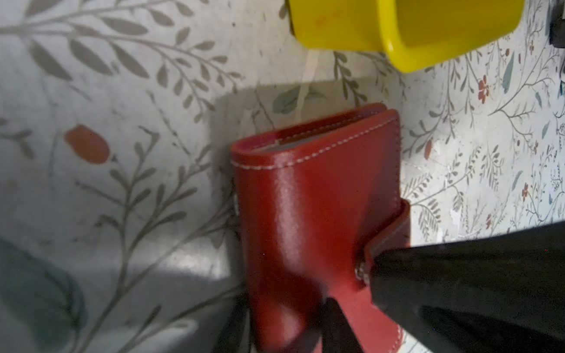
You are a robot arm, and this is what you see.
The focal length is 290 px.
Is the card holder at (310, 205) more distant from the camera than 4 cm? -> yes
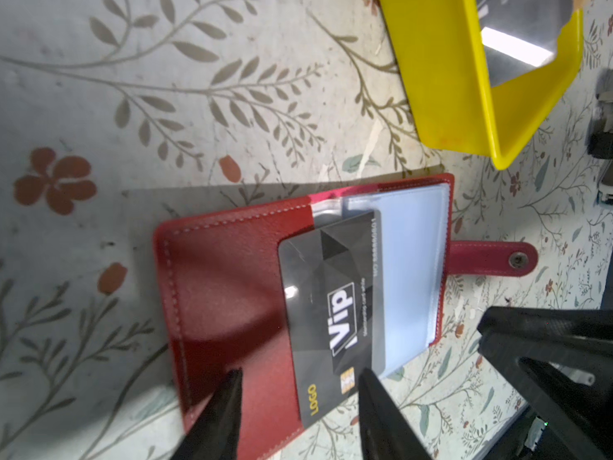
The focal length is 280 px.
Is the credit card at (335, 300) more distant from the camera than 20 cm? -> no
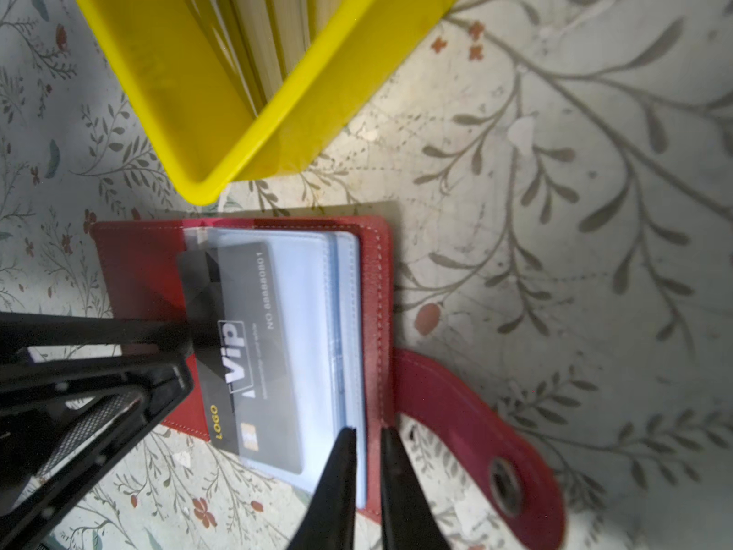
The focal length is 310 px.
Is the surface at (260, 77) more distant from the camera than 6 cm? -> yes
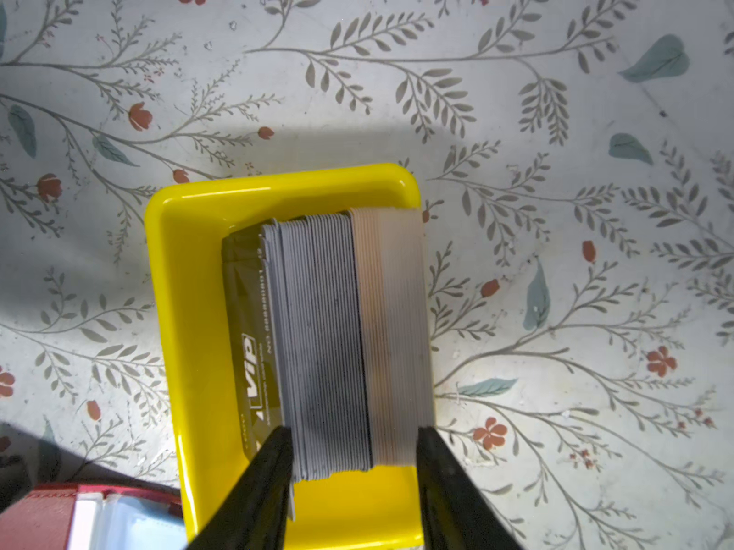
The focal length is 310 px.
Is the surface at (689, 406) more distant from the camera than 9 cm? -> yes
